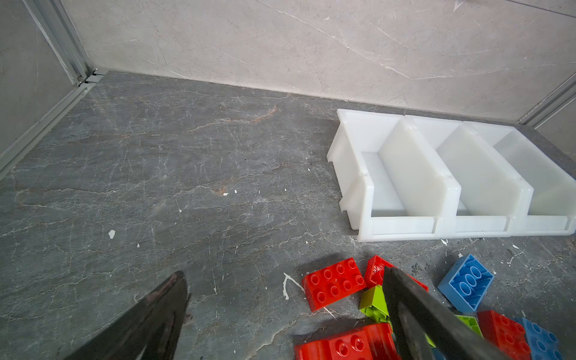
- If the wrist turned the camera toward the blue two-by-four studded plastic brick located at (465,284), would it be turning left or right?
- Right
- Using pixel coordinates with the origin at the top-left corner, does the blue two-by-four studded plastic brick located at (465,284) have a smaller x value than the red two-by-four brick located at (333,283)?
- No
